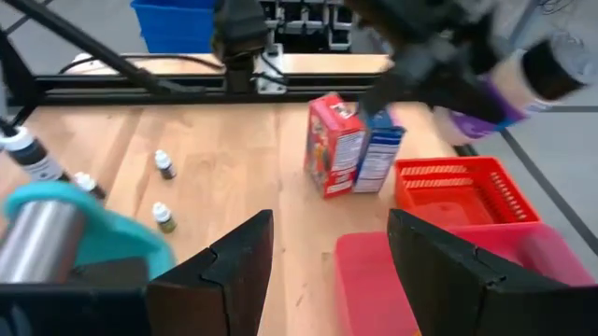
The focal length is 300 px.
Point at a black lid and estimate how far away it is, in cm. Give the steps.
Position in the image: (557, 62)
Opposite edges: (545, 39), (571, 91)
Size in pixels = sqrt((571 - 545)^2 + (91 - 39)^2) = 58 px
True size ≈ 4.1 cm
Depth = focal length * true size / size in pixels = 300 * 4.1 / 58 = 21.2 cm
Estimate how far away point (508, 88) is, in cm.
23.0
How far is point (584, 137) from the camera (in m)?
1.89
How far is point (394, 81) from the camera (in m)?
0.20
